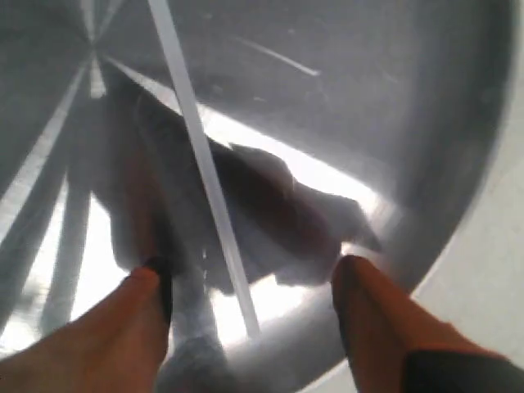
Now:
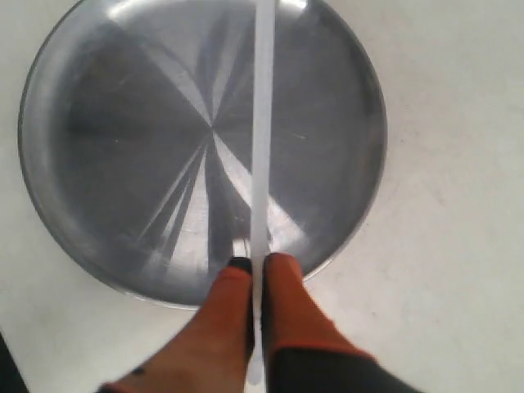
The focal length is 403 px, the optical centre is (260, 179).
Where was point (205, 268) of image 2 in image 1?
hidden
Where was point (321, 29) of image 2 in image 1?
out of view
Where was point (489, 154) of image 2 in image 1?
out of view
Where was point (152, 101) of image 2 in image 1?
out of view
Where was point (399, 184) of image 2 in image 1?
[499, 178]
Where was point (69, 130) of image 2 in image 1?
out of view
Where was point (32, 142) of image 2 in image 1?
out of view
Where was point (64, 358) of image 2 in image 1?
out of view
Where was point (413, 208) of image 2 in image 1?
[515, 223]
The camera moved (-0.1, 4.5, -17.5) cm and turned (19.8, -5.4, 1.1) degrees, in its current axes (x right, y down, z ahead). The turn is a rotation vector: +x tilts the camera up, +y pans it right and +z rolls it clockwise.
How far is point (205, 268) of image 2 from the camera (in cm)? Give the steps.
In image 1: hidden, so can't triangulate
Depth ~ 29.1 cm
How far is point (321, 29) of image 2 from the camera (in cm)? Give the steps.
In image 1: out of view, so can't triangulate
Depth ~ 31.5 cm
